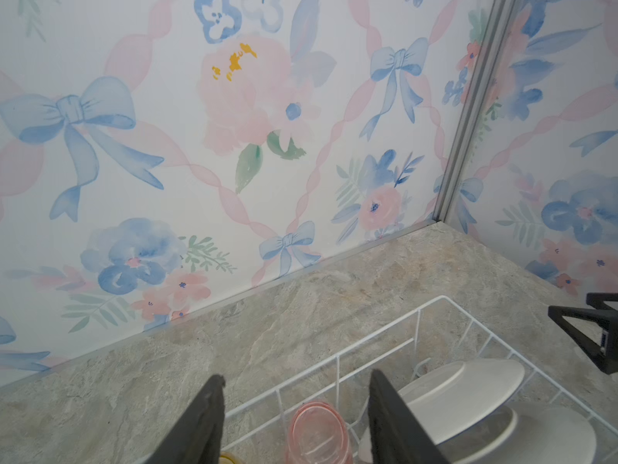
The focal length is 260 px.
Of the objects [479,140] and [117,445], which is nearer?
[117,445]

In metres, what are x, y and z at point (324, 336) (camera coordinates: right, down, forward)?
(0.027, 0.182, 0.481)

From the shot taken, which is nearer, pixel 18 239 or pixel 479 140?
pixel 18 239

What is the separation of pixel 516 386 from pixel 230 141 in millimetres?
465

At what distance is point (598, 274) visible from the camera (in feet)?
1.873

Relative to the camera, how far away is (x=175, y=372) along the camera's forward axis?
0.422m

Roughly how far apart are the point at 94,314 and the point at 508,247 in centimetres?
94.2

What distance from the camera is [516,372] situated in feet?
0.831

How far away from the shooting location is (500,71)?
62.9 cm

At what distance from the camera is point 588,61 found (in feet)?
1.677

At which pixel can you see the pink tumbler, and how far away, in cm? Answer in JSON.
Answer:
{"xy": [317, 434], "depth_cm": 26.3}

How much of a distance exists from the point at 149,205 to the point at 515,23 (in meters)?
0.800

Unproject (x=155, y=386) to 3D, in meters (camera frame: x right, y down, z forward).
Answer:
(-0.251, 0.236, 0.403)

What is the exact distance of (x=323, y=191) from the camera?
586 mm

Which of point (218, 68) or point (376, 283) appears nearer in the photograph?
point (218, 68)

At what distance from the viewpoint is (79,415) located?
36.7 centimetres

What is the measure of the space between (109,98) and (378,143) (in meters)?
0.503

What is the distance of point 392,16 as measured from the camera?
49.2 cm
